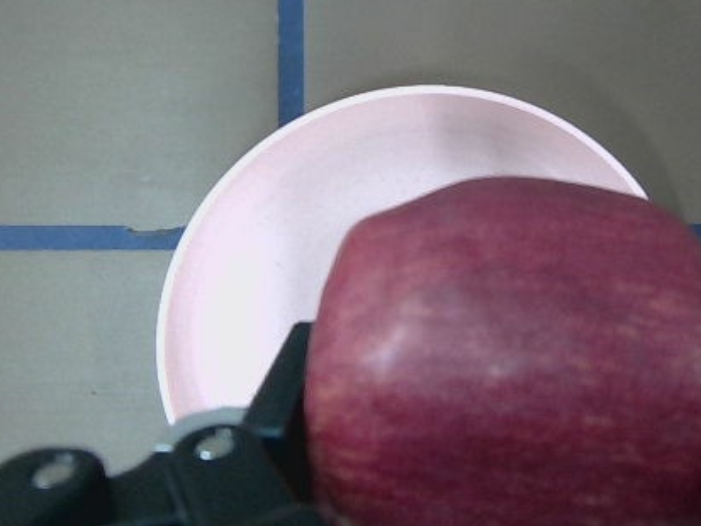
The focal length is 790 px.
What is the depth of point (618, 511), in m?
0.11
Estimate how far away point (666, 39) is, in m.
0.31
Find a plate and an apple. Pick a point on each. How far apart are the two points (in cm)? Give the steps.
Plate: at (253, 257), depth ≈ 30.4 cm
Apple: at (525, 409), depth ≈ 11.1 cm
Gap in the image plane ≈ 8.6 cm
Depth gap = 30.4 − 11.1 = 19.3 cm
Total distance = √(gap in the image plane² + depth gap²) = √(8.6² + 19.3²) = 21.1 cm
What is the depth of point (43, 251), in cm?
31.0
